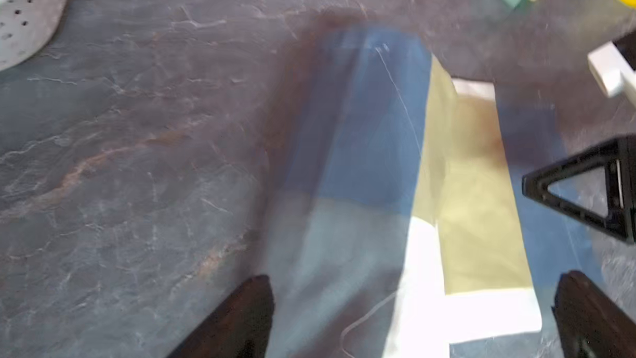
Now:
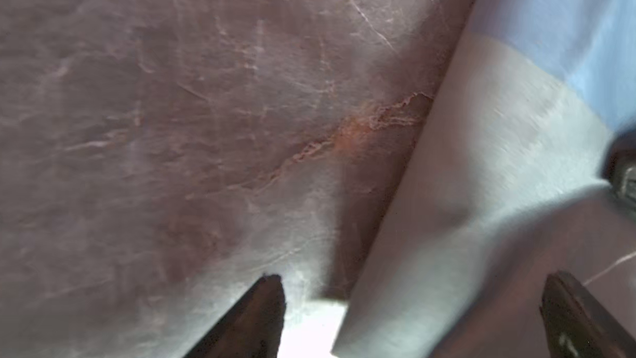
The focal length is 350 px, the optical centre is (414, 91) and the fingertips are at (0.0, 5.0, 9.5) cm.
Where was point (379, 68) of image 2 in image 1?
[222, 225]
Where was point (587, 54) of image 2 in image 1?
[324, 175]
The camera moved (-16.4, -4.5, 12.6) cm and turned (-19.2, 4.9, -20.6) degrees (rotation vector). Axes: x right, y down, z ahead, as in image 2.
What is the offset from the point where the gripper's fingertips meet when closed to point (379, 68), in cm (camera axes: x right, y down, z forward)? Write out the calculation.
Same point in image 1: (222, 225)
Lens distortion: small
Without the rotation = (222, 225) rotated by (19.2, -4.9, 20.6) degrees = (174, 27)
Parallax in x = 174 - 379 = -205 px
Pixels from centre = 174 - 414 = -240 px
Depth = (focal length × move right - pixels from centre × move ahead) / parallax = (350 × (-16.4) - (-240) × 12.6) / (-205) = (-5740 - (-3024)) / (-205) = -2716 / (-205) = 13.2 cm
Right of the camera = (x - centre x) × depth / focal length = (379 - 414) × 13.2 / 350 = -1.3 cm
Down from the camera = (y - centre y) × depth / focal length = (68 - 91) × 13.2 / 350 = -0.9 cm
Offset = (right, down, depth) - fingertips = (-1.3, -0.9, 13.2) - (0.0, 5.0, 9.5) = (-1.3, -5.9, 3.7) cm
If I closed now, would that point be between the fingertips? no
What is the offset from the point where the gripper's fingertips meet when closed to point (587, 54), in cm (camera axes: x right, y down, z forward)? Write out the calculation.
Same point in image 1: (324, 175)
Lens distortion: small
Without the rotation = (324, 175) rotated by (19.2, -4.9, 20.6) degrees = (289, 16)
Parallax in x = 289 - 587 = -298 px
Pixels from centre = 289 - 414 = -125 px
Depth = (focal length × move right - pixels from centre × move ahead) / parallax = (350 × (-16.4) - (-125) × 12.6) / (-298) = (-5740 - (-1575)) / (-298) = -4165 / (-298) = 14.0 cm
Right of the camera = (x - centre x) × depth / focal length = (587 - 414) × 14.0 / 350 = 6.9 cm
Down from the camera = (y - centre y) × depth / focal length = (54 - 91) × 14.0 / 350 = -1.5 cm
Offset = (right, down, depth) - fingertips = (6.9, -1.5, 14.0) - (0.0, 5.0, 9.5) = (6.9, -6.5, 4.5) cm
If I closed now, would that point be between the fingertips? no
